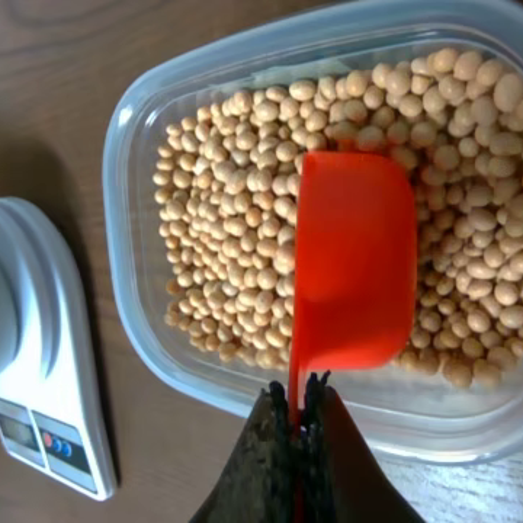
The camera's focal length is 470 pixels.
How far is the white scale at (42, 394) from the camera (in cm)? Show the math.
Physical size ≈ 22.0 cm
Edge pixels: (3, 199), (64, 483)
Apparent size = √((64 − 3)² + (483 − 199)²) = 290 px
Distance = focal length × physical size ÷ apparent size = 470 × 22.0 ÷ 290 = 35.7 cm
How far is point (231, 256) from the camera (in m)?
0.173
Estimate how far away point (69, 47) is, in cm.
30.2
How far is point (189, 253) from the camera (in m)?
0.188
